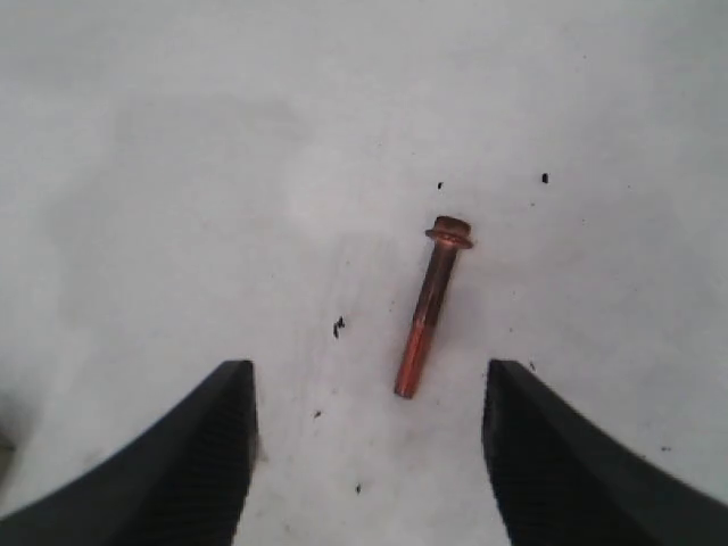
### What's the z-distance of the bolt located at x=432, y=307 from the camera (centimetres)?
22.7 cm

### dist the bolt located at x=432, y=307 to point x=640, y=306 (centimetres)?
8.2 cm

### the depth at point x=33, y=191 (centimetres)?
27.1 cm

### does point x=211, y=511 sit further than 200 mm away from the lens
no

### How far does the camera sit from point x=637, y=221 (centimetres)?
23.1 cm

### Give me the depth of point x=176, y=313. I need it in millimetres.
251 mm

